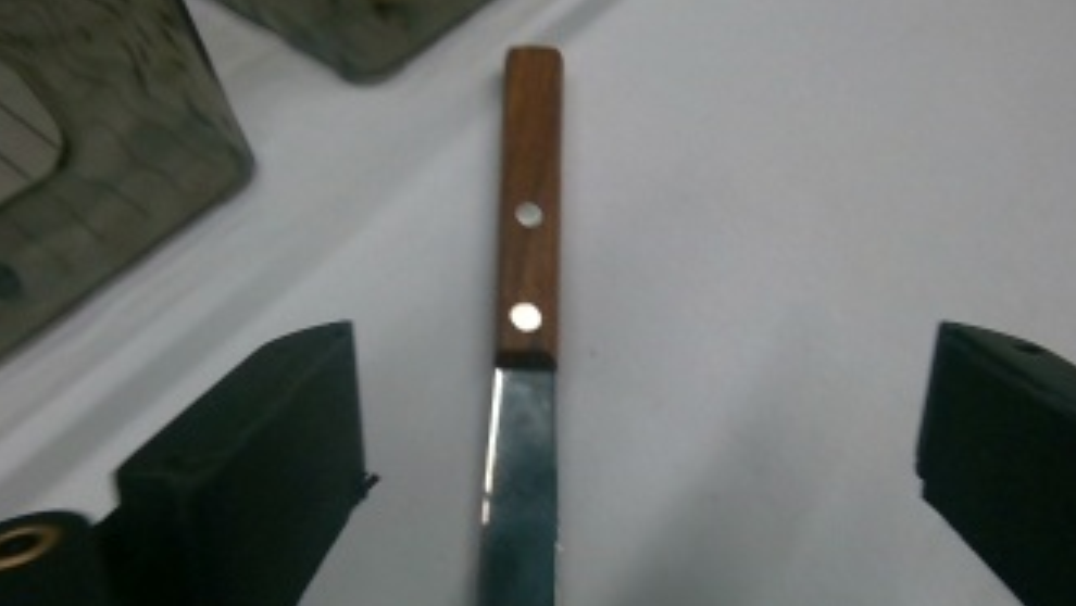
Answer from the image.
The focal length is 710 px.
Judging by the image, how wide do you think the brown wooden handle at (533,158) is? Maybe 1.4 cm.
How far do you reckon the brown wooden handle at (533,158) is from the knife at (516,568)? I get 9.5 cm.
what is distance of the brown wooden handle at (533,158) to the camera Depth: 17.1 cm.
